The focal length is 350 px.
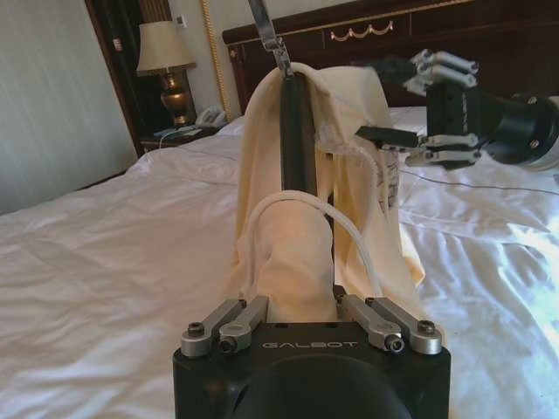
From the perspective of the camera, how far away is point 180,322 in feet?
2.239

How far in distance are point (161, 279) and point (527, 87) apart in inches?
65.23

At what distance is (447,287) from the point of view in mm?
659

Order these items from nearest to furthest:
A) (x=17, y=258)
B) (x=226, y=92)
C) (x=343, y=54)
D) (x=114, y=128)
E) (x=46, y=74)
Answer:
(x=17, y=258)
(x=343, y=54)
(x=226, y=92)
(x=46, y=74)
(x=114, y=128)

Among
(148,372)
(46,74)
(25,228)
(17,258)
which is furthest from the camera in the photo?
(46,74)

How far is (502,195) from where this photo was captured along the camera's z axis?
0.848m

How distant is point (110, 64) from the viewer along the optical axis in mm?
3354

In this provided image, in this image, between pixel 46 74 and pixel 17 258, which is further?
pixel 46 74

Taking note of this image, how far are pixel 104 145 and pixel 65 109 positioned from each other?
471mm

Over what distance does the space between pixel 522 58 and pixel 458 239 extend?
1164 millimetres

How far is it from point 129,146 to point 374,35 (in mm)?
2914

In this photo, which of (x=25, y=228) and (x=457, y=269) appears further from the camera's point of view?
(x=25, y=228)

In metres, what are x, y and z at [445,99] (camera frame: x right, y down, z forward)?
(0.146, -0.103, 0.305)

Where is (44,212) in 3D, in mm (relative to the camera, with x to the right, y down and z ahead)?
(-945, -6, 1358)

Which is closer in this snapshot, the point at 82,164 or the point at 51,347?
the point at 51,347

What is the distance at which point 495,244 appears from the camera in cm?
73.6

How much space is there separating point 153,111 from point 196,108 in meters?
1.024

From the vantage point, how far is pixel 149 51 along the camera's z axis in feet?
7.814

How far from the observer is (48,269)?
934mm

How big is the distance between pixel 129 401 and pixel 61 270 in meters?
0.547

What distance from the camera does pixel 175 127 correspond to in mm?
2676

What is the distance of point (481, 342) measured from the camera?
54.0 centimetres

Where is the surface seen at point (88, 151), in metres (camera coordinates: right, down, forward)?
(-1.925, -0.628, 3.415)
